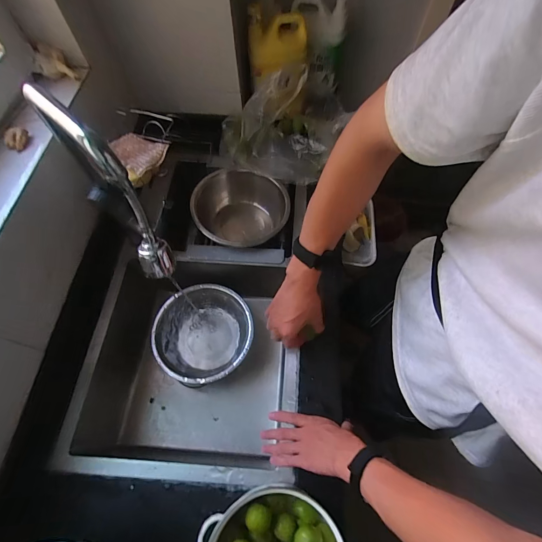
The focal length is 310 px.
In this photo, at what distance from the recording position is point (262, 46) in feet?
2.502

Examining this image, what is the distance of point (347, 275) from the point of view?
796 millimetres

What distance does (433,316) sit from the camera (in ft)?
1.444

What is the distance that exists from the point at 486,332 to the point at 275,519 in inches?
16.58

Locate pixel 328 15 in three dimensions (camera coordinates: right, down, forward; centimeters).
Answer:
(15.1, -66.7, 81.8)

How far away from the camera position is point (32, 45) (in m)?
0.633

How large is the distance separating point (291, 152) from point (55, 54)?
489mm

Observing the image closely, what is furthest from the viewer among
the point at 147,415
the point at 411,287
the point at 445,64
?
the point at 147,415

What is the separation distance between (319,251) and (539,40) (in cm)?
31.2

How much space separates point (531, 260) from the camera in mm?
267

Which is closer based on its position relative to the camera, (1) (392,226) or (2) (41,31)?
(2) (41,31)

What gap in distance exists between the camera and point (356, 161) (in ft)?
1.199

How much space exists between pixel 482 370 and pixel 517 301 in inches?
3.06

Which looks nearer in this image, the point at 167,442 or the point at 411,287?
the point at 411,287

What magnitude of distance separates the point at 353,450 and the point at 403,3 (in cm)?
125.0

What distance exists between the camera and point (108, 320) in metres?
0.735

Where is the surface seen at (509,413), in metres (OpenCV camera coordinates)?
(0.209, 0.125, 0.263)

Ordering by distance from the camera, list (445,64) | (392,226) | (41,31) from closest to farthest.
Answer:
(445,64), (41,31), (392,226)

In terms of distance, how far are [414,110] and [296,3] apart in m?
0.709

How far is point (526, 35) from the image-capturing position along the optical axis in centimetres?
18.4

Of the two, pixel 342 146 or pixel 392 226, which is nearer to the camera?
pixel 342 146

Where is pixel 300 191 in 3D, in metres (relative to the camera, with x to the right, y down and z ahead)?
(0.084, -0.220, 0.863)

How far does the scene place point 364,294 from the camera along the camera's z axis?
2.625 feet
